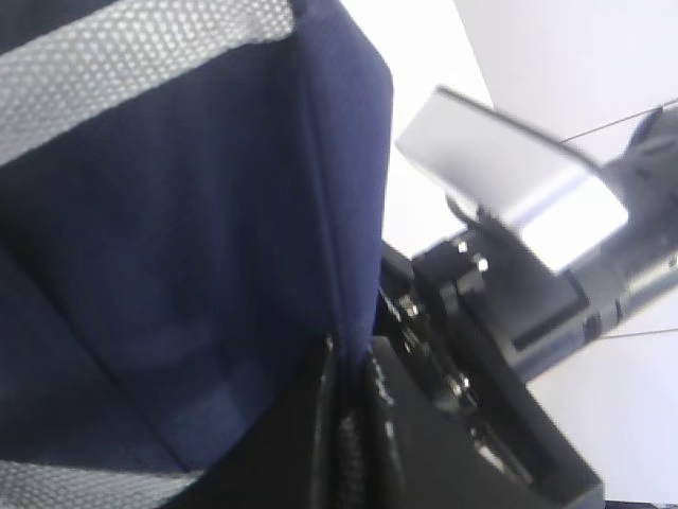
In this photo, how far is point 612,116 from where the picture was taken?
63.6 cm

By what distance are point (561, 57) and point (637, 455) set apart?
0.657 meters

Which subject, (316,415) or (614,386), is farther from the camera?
(614,386)

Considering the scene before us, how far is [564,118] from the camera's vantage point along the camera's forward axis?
26.23 inches

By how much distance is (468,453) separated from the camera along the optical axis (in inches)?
2.88

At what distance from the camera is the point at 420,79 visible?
25.78 inches

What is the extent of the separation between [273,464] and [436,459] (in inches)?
0.87

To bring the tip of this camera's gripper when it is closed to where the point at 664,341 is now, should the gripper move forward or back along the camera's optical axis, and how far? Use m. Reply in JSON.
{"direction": "forward", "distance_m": 0.634}

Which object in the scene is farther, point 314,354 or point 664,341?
point 664,341

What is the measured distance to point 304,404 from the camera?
8.6cm

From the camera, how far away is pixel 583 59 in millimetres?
621

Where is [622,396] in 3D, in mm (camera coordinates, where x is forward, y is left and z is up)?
(830, -447, -250)

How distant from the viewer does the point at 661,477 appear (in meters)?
0.856

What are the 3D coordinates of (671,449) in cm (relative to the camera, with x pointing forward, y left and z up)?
(82.7, -52.3, -33.4)

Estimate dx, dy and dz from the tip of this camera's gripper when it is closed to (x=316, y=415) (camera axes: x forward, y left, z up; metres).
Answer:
(-0.037, 0.006, 0.003)

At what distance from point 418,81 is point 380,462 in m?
0.630

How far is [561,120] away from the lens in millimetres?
669

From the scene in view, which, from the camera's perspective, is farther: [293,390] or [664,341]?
[664,341]

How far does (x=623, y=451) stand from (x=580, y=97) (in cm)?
60.0

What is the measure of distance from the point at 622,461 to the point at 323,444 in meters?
0.997

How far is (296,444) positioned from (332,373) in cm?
2.4

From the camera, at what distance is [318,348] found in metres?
0.108

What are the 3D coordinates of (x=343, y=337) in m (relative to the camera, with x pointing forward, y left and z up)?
(0.117, -0.001, -0.023)

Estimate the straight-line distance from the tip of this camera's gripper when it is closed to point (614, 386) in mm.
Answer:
854
